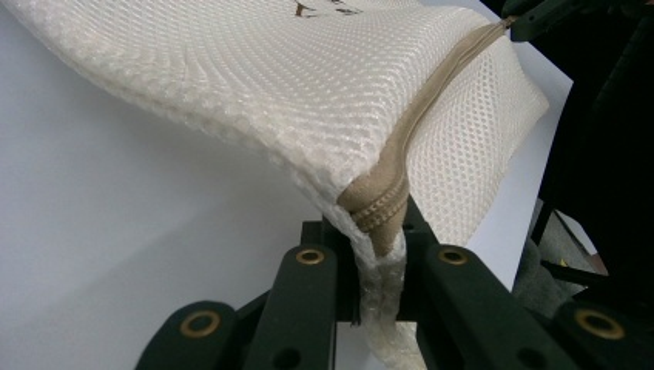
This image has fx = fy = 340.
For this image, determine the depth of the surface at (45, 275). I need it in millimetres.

It's about 83 millimetres away.

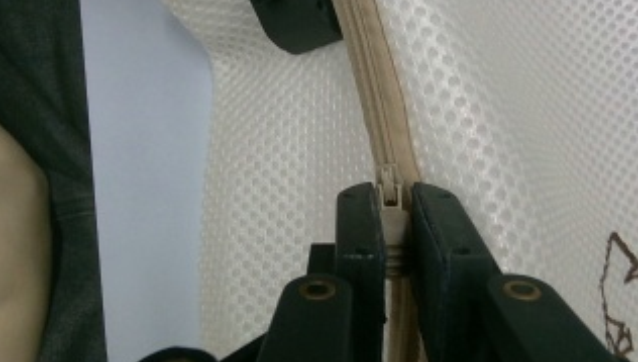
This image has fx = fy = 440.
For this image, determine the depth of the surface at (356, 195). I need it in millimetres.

It's about 95 millimetres away.

